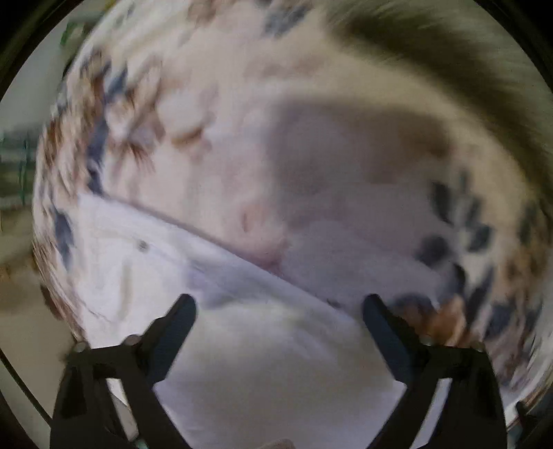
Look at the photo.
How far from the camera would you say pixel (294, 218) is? Around 11.0 centimetres.
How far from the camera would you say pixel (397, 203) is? Around 9.8 centimetres.
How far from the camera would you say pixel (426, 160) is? Around 9.0 centimetres.
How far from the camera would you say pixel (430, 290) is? Around 10.1 centimetres.
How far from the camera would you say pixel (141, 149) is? Around 12.3 centimetres.
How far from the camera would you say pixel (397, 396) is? Around 11.4 centimetres.
